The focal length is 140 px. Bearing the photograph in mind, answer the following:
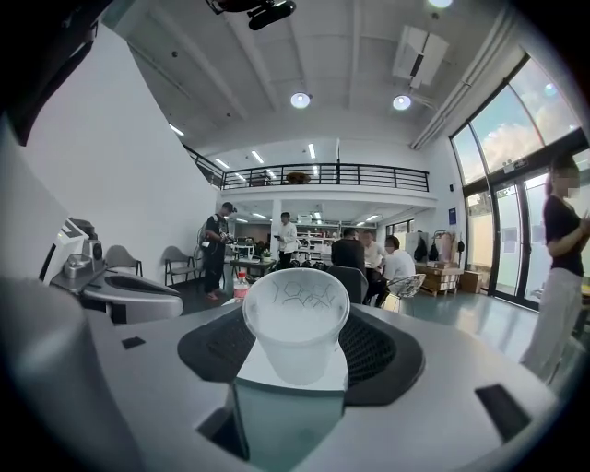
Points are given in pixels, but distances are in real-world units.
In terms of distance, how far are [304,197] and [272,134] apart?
2.724m

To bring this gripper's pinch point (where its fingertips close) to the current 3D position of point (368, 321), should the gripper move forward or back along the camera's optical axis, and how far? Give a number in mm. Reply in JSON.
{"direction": "back", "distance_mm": 44}

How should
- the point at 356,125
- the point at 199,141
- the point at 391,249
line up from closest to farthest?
the point at 391,249, the point at 356,125, the point at 199,141

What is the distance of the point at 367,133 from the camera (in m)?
3.917

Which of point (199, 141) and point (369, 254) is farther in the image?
point (199, 141)

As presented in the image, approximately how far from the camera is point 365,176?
4.035 meters

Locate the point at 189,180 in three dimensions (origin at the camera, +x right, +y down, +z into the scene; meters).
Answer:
(-1.974, -1.013, 2.095)

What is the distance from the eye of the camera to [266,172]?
15.327ft

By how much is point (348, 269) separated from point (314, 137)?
4.825 m

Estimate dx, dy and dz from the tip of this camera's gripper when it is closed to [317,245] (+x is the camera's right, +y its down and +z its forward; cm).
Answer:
(66.4, 27.9, 420.3)

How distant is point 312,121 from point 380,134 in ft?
7.928

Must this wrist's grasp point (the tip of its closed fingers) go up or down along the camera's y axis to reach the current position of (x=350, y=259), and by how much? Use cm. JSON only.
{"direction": "down", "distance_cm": 20.4}

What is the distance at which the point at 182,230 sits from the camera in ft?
6.819

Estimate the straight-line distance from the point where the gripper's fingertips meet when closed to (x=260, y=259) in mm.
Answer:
2256

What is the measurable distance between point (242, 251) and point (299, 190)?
10.092 feet

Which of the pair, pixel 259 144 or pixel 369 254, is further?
pixel 259 144

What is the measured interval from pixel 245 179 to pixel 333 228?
11.891 feet

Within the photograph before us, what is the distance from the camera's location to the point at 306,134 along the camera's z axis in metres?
4.248

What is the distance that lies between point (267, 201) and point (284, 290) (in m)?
4.702

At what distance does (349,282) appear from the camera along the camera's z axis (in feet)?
3.889

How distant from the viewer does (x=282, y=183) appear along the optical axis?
449.5 centimetres

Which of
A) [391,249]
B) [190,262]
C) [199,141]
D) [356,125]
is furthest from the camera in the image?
[199,141]

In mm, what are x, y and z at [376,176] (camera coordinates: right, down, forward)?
(2577, -1890, 3935)

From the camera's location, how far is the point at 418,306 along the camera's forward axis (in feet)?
5.780

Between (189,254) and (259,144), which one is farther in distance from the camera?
(259,144)

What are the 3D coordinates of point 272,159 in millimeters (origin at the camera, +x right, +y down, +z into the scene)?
(-995, -3098, 5278)

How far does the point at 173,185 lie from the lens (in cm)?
177.6
